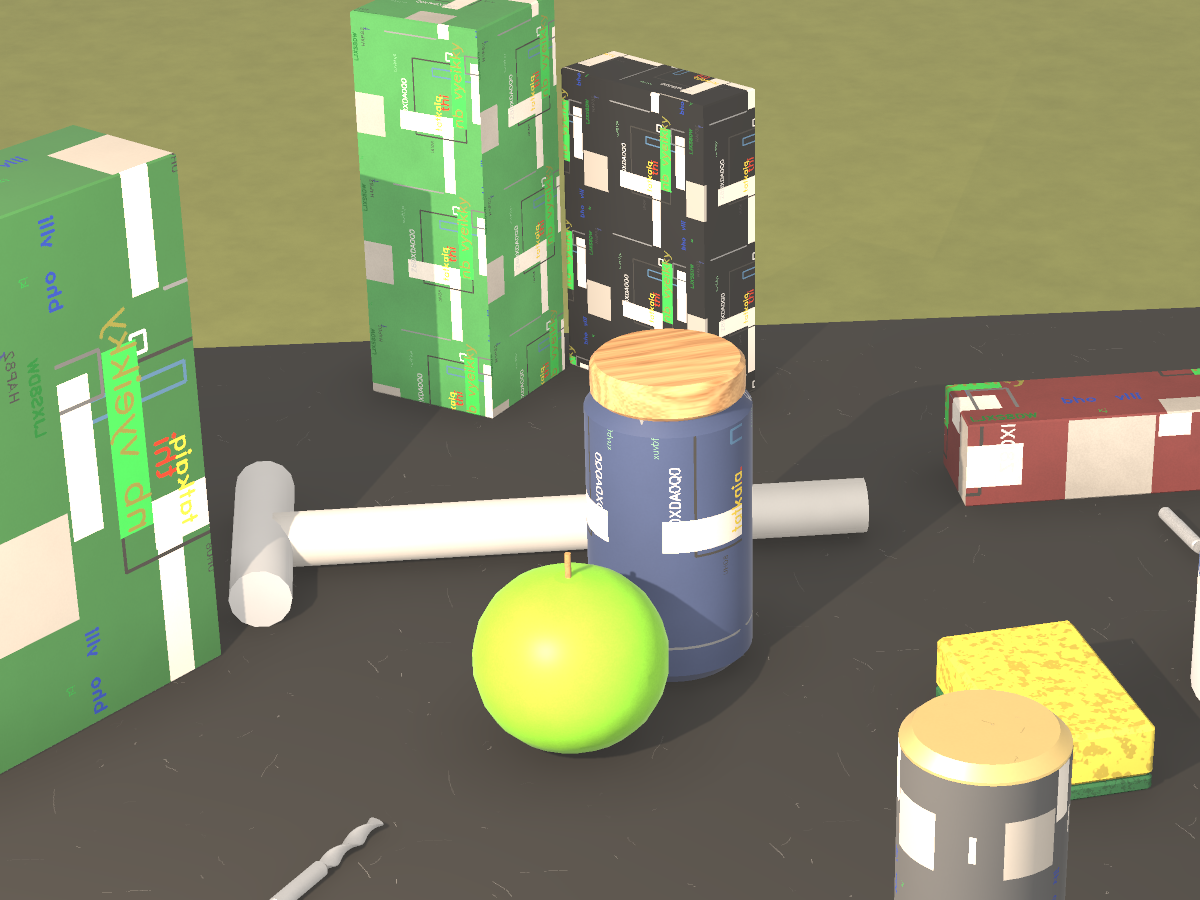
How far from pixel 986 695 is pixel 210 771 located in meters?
0.357

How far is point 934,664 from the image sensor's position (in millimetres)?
1178

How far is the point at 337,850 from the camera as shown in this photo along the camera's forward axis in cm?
105.2

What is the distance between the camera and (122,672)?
115.4cm

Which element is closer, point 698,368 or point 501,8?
point 698,368

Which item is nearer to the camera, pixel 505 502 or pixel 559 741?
pixel 559 741

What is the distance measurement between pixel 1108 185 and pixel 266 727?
2.561 m

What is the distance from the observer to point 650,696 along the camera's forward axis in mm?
1100

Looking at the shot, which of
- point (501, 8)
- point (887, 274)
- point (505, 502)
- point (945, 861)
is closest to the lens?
point (945, 861)

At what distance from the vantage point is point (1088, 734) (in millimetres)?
1072

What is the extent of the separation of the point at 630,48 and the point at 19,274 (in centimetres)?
310.6

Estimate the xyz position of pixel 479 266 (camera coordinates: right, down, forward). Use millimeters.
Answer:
(-58, -88, 1376)

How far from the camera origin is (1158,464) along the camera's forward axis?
131.0cm

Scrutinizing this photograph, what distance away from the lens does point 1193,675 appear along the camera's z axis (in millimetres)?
1153

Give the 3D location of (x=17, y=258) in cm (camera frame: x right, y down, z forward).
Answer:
(-21.5, -7.1, 105.5)

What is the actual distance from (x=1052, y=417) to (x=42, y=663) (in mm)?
470

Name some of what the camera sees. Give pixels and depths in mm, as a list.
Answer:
- jar (675, 487): 1126 mm

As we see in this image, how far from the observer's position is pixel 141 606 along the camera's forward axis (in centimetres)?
115.3
